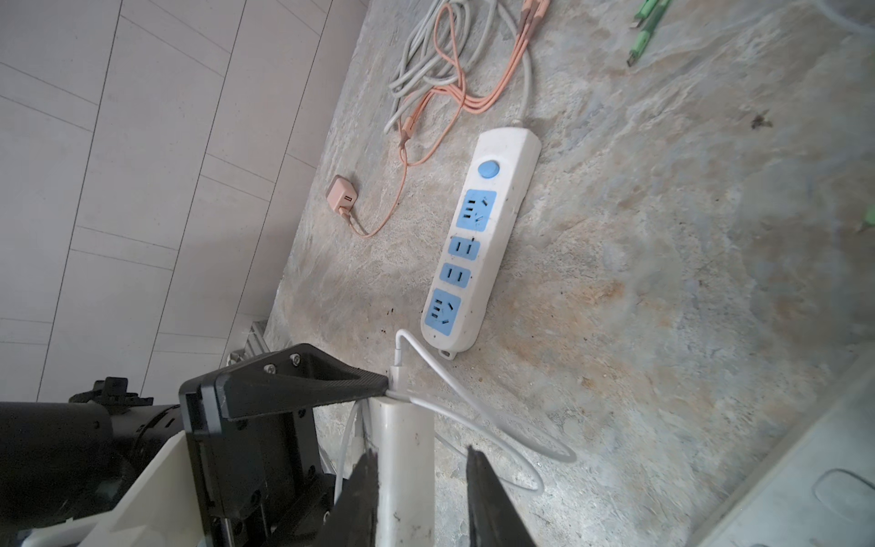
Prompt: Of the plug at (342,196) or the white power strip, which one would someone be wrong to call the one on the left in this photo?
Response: The white power strip.

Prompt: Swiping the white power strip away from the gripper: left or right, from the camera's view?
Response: Right.

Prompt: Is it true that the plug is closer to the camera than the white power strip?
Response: No.

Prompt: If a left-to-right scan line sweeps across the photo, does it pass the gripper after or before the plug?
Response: After.

